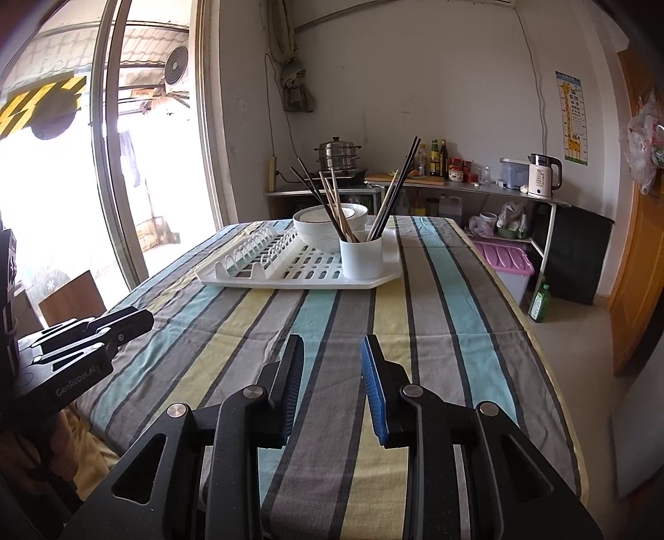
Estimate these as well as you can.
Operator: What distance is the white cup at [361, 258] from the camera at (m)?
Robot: 0.378
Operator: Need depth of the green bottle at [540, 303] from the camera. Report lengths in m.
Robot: 1.125
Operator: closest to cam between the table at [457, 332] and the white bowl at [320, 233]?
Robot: table
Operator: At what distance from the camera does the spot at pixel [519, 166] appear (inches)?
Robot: 43.0
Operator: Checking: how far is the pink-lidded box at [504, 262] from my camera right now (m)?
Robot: 1.213
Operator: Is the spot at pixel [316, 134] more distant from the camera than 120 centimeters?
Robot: Yes.
